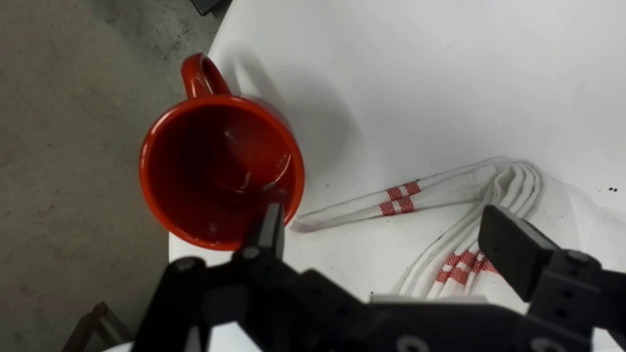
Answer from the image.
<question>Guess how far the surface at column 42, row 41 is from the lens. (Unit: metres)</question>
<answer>Looking through the camera, the surface at column 42, row 41 is about 0.961 m away.</answer>
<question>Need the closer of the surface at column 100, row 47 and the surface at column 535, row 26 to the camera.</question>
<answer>The nearer to the camera, of the surface at column 100, row 47 and the surface at column 535, row 26, is the surface at column 535, row 26.</answer>
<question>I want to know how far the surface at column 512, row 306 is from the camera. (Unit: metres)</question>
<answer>The surface at column 512, row 306 lies at roughly 0.267 m from the camera.</answer>
